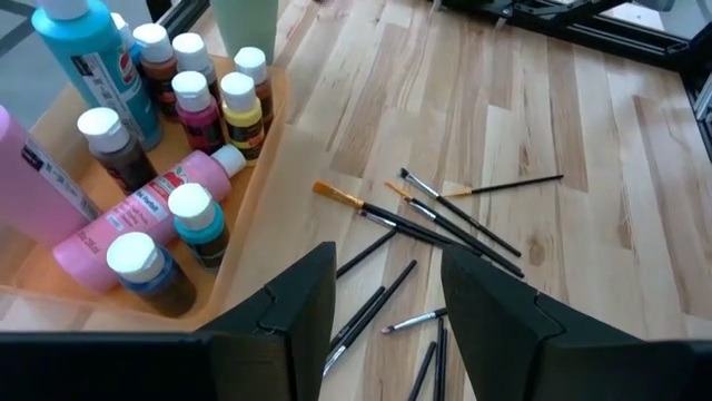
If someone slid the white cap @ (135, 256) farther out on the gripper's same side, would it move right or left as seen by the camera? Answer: Left.
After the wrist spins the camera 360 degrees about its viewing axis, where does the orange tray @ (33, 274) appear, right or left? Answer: Left.
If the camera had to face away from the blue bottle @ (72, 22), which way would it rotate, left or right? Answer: Right.
